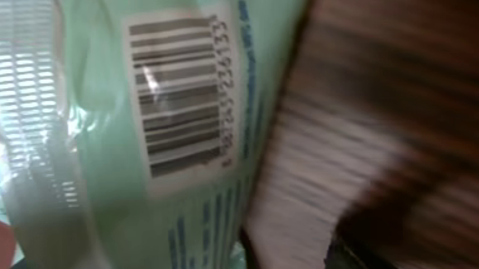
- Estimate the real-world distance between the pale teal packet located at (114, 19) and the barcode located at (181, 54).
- 1 centimetre
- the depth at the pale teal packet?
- 6 centimetres
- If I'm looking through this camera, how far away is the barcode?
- 6 centimetres
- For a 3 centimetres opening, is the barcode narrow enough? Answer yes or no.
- yes
